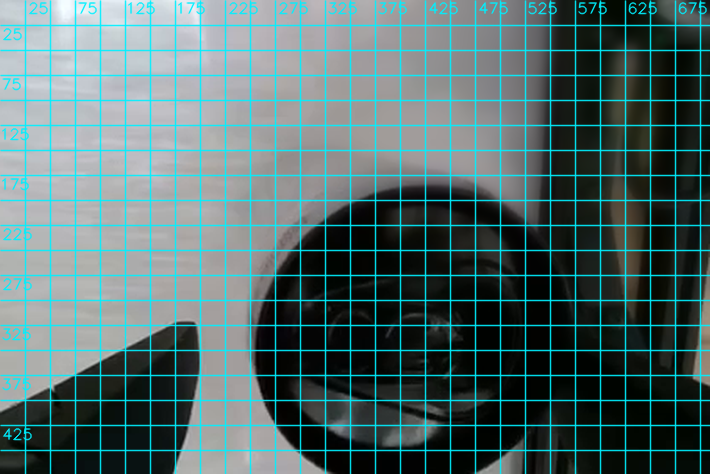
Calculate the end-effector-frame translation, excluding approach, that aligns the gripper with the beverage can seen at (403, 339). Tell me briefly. 0.4 cm right and 0.8 cm up, then it's aligned.
